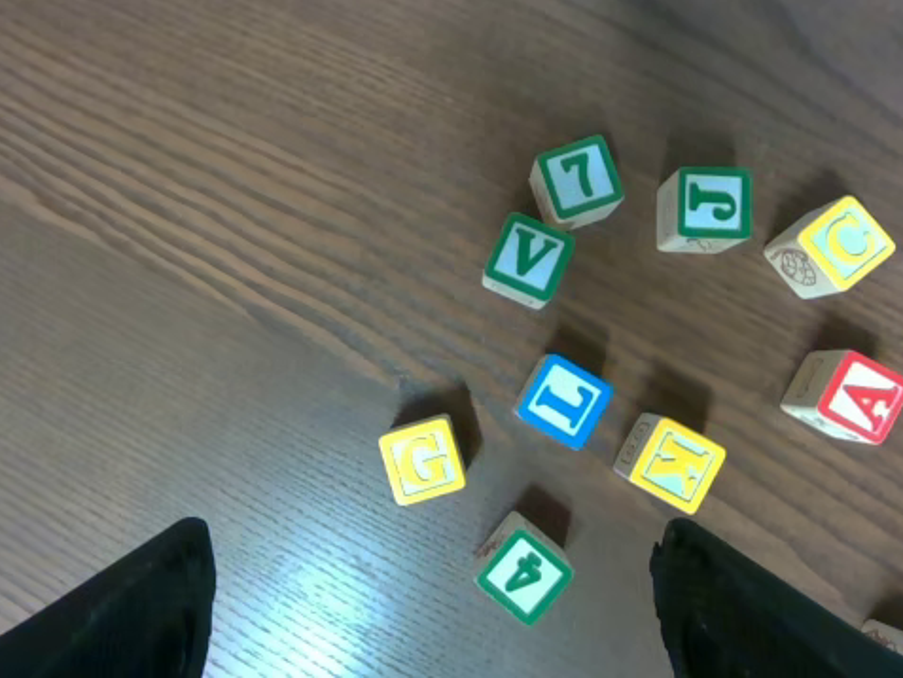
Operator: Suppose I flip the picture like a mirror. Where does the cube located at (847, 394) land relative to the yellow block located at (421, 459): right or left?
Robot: Left
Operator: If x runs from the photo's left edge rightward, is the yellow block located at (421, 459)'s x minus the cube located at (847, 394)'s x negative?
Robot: Yes
